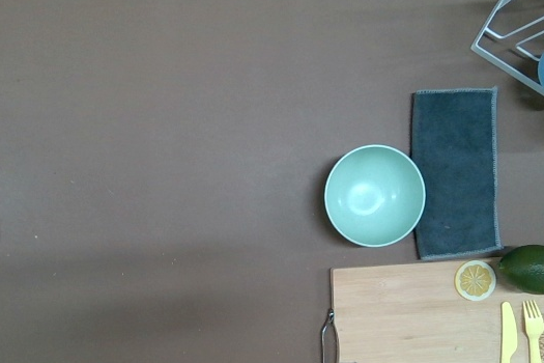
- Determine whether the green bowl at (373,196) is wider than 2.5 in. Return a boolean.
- true
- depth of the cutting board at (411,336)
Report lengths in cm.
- Its depth is about 57.3 cm.
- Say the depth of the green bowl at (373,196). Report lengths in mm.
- Its depth is about 564 mm.
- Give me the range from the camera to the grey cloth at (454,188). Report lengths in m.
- About 0.572 m.
